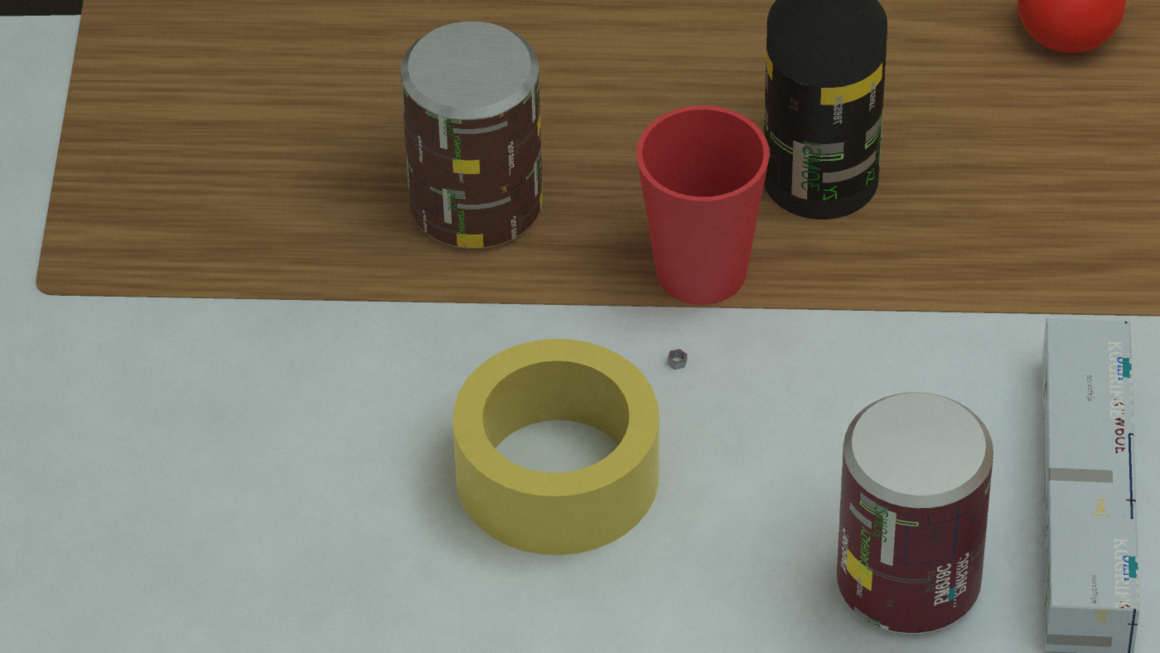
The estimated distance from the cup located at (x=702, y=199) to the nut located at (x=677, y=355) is 0.3 ft.
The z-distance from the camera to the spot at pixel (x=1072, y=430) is 7.0 ft.
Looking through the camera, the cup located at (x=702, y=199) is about 7.1 ft away.
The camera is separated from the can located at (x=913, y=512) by 6.6 ft.
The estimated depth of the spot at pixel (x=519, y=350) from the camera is 7.1 ft.
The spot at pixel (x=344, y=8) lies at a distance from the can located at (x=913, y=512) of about 1.8 ft.
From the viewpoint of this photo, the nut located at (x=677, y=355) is 7.3 ft away.
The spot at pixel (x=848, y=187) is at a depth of 7.4 ft.
